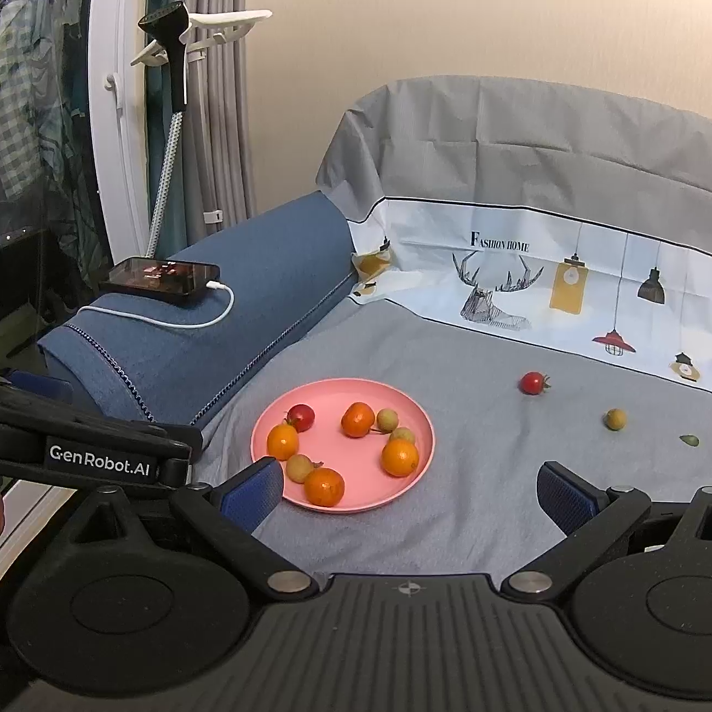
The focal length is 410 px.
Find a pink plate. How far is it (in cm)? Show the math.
Pixel: (355, 458)
Edges: (251, 445), (434, 445)
Apparent size = 434 − 251 = 183 px
True size ≈ 19.9 cm
Depth = focal length × true size / apparent size = 410 × 19.9 / 183 = 44.6 cm
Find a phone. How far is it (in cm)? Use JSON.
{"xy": [169, 280], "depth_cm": 41.2}
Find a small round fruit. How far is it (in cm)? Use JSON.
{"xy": [325, 485], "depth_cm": 36.9}
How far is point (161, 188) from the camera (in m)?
0.705
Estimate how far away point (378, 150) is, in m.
0.744
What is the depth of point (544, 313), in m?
0.715
